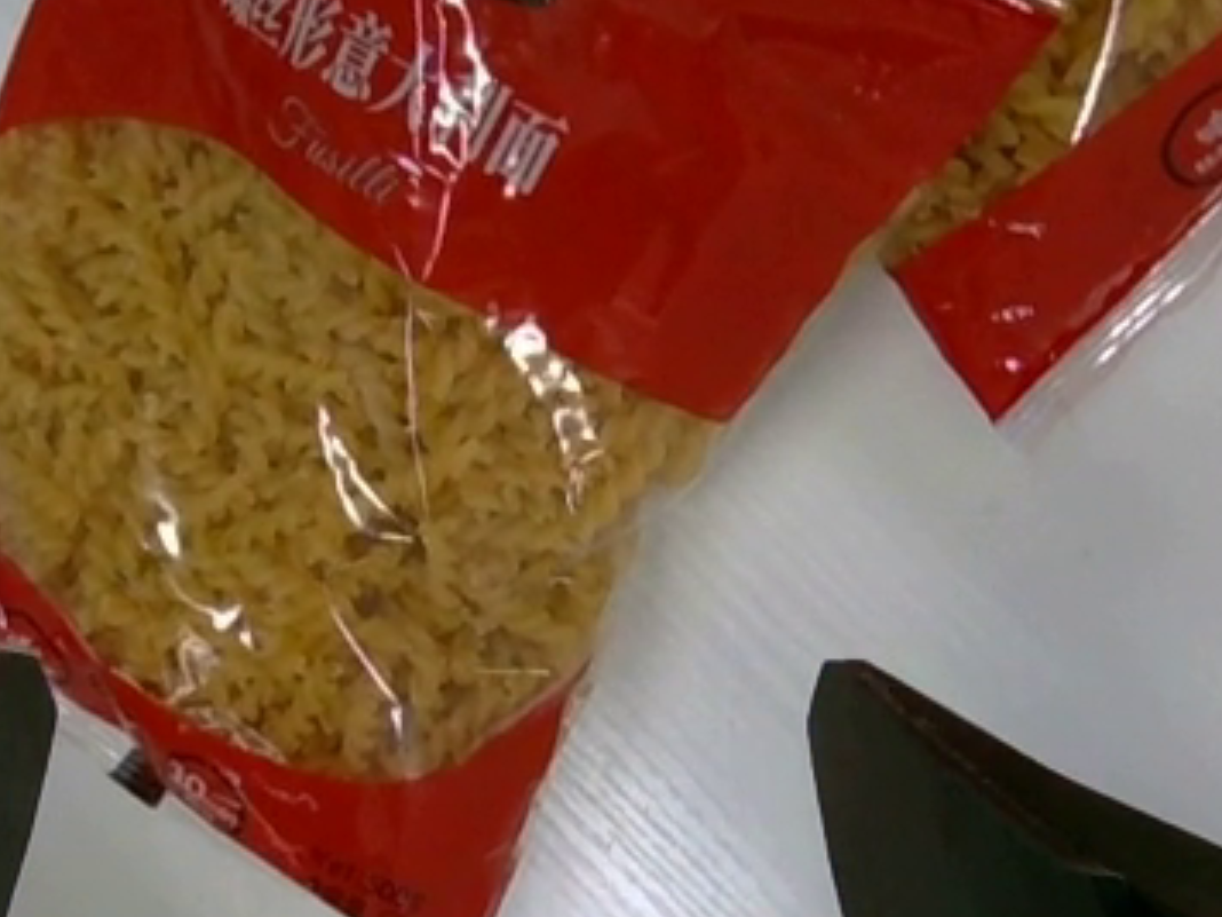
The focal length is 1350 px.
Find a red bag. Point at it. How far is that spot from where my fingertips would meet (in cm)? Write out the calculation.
Where the fingertips would meet: pixel (424, 686), depth: about 14.9 cm
Red bag: pixel (441, 128), depth: about 22.2 cm
Ahead = object depth - fingertip depth = 22.2 - 14.9 = 7.3 cm
Right of the fingertips: about 0.0 cm
Down from the fingertips: about -8.2 cm
Distance = sqrt(ahead^2 + right^2 + down^2) = sqrt(7.3^2 + 0.0^2 + (-8.2)^2) = 11.0 cm
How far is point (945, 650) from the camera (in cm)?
29.2
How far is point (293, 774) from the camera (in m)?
0.27
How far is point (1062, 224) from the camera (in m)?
0.24
